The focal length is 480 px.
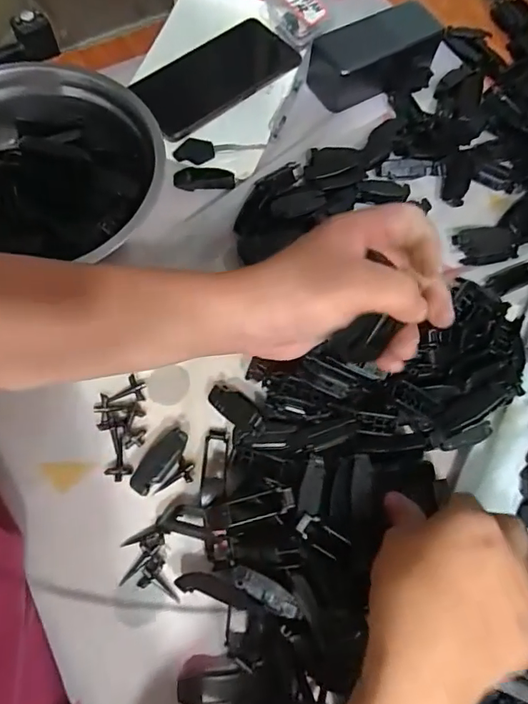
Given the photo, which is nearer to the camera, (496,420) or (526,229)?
(496,420)

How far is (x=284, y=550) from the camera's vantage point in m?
0.295

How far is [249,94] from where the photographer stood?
0.452 m

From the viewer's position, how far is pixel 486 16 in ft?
1.705

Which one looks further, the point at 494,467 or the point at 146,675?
the point at 494,467

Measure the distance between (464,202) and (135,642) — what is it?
1.399 ft

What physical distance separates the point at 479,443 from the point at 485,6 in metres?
0.494

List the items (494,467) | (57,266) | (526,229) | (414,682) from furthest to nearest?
(526,229), (494,467), (57,266), (414,682)

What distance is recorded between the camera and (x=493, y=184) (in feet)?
1.433

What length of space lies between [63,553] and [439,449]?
26.8 centimetres

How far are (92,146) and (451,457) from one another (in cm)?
37.4

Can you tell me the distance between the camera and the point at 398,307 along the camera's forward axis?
9.06 inches

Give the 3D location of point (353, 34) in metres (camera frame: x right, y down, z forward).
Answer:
(0.085, -0.304, 0.443)

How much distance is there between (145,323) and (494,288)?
29.6cm

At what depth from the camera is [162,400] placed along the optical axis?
36.4 cm

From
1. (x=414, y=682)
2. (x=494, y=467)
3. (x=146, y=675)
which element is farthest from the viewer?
(x=494, y=467)

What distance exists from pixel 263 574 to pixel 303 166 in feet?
1.079

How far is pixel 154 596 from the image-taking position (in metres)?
0.319

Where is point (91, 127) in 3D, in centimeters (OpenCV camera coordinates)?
(-14.5, -18.8, 39.5)

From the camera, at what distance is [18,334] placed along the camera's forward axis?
25.3 cm

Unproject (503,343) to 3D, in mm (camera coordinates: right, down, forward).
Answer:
(182, -7, 361)

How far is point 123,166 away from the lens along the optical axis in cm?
38.9

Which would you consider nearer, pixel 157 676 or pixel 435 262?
pixel 435 262
